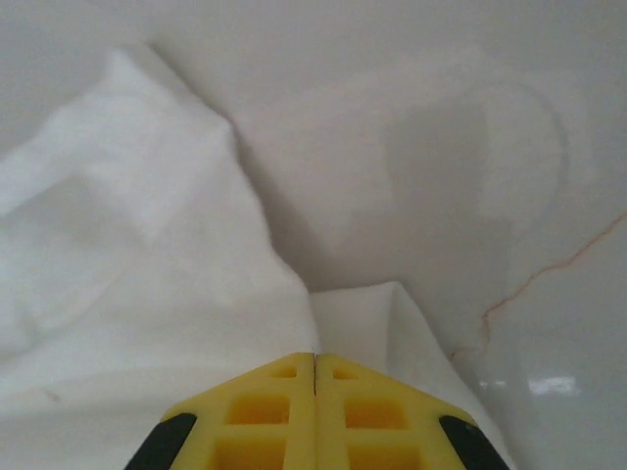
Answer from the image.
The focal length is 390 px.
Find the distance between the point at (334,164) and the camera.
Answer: ~11.9 centimeters
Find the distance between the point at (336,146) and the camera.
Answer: ~11.7 centimeters
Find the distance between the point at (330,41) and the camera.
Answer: ~11.1 centimeters
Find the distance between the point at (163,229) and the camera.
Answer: ~13.8 centimeters
